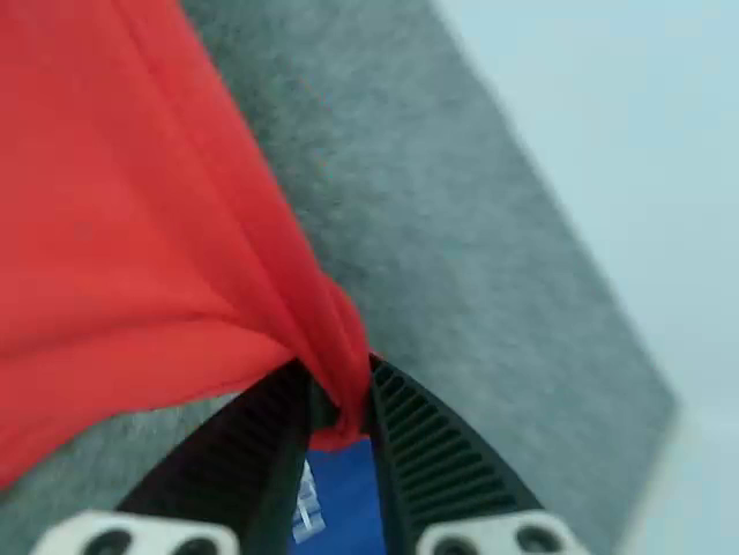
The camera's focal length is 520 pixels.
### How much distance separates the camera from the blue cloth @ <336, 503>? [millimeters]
That's 315 mm.

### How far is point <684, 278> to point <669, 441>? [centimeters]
Straight line: 20.8 cm.

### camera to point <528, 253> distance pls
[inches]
It's about 18.1 in away.

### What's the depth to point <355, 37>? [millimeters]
Roughly 369 mm from the viewpoint.

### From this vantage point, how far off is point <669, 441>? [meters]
It's roughly 0.561 m from the lens.

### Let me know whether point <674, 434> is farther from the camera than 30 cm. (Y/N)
Y

